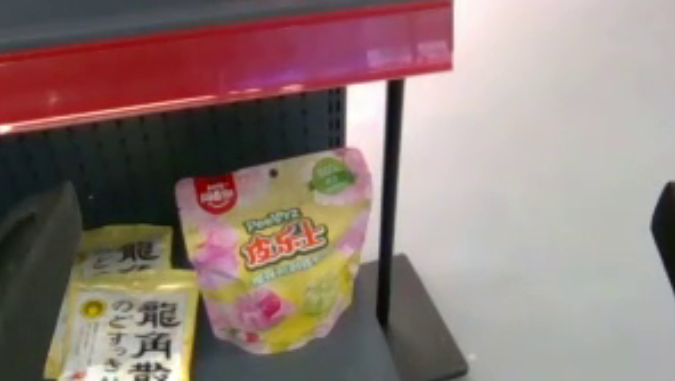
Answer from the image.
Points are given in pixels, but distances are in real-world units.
Distance from the spot at (x=450, y=354) to the spot at (x=527, y=215)? Roughly is fine. Answer in a sentence.
Answer:
Between the spot at (x=527, y=215) and the spot at (x=450, y=354), the distance is 46 cm.
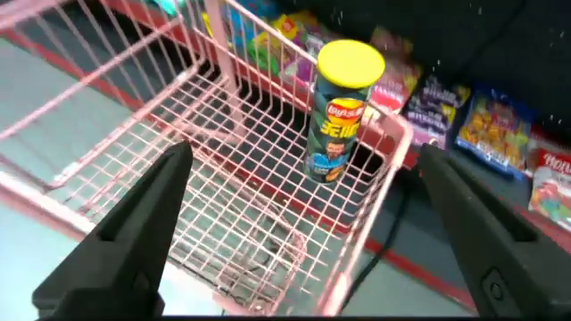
Distance from the spot at (x=504, y=81) to the spot at (x=27, y=240)? Roughly is fine. Answer in a sentence.
Answer:
Between the spot at (x=27, y=240) and the spot at (x=504, y=81), the distance is 142 cm.
